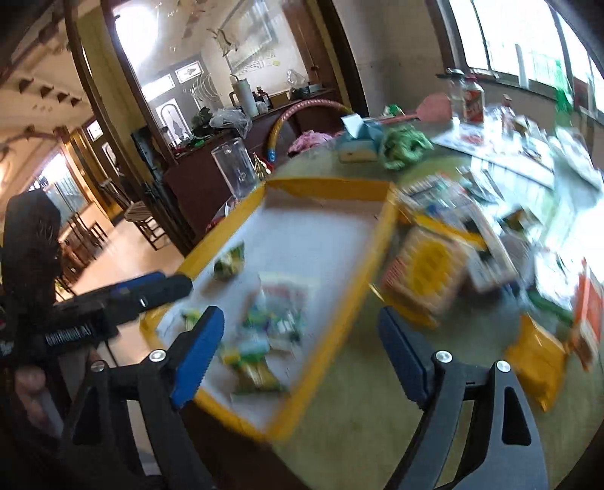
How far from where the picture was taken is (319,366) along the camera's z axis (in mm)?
158

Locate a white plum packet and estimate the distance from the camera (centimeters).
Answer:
(287, 298), 24.2 centimeters

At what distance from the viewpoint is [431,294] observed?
18.1cm

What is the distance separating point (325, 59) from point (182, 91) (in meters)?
1.052

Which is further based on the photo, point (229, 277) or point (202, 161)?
point (202, 161)

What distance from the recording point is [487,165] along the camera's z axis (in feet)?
1.085

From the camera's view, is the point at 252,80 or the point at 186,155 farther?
the point at 252,80

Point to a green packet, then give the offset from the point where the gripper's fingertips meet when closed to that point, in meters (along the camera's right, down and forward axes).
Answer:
(228, 262), offset (-0.093, -0.019, 0.162)

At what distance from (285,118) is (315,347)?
54.51 inches

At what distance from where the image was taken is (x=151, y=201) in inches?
43.95

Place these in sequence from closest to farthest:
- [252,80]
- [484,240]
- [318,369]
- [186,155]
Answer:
[318,369], [484,240], [186,155], [252,80]

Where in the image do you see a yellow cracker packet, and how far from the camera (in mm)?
[430, 271], 190 mm

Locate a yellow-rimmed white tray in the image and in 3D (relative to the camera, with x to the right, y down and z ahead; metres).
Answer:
(328, 185), at (0.044, -0.096, 0.340)

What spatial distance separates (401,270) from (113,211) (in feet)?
16.739

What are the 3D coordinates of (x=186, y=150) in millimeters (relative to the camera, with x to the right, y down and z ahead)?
(-637, -551, 1115)

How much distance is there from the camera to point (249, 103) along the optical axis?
119.0 centimetres

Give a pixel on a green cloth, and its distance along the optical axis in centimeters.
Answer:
(406, 145), 39.1 centimeters

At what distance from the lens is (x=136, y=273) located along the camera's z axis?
2.036 metres

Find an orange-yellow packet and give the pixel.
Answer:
(536, 354)

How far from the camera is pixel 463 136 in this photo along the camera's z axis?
441 mm

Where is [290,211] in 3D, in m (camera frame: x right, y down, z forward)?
(-0.015, -0.061, 0.374)

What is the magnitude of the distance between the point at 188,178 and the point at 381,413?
4.356ft

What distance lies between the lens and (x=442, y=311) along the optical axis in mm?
173
